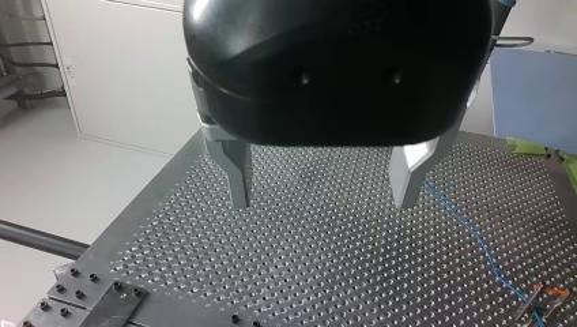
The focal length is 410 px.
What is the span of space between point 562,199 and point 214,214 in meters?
0.687

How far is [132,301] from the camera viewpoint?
55.6 centimetres

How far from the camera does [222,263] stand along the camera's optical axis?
0.627 metres

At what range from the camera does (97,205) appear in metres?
1.740

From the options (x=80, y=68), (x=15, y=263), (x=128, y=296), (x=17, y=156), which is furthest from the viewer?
(x=17, y=156)

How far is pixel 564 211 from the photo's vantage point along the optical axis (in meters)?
0.802

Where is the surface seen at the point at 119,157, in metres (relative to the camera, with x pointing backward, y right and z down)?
(-2.011, -0.844, -0.092)

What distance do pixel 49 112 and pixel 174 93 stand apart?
0.963m

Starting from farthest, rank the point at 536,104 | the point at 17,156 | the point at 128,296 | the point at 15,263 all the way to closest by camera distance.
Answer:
the point at 17,156, the point at 15,263, the point at 536,104, the point at 128,296

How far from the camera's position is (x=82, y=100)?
1.929 metres

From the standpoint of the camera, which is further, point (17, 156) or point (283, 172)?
point (17, 156)

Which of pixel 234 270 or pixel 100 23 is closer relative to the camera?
pixel 234 270

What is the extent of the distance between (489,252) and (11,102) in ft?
7.982

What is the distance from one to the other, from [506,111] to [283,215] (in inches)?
30.15

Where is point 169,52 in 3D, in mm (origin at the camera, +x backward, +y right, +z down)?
(-1674, -499, -500)

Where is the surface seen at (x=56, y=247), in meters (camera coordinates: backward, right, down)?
(-0.673, -0.384, 0.115)

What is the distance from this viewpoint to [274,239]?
0.677 meters

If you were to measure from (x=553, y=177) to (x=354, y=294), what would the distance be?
0.579m

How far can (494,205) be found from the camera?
80.0 centimetres

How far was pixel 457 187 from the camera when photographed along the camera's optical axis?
0.837 metres

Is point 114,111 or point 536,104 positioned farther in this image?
point 114,111

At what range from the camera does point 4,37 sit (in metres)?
2.035

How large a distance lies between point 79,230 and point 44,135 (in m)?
0.760
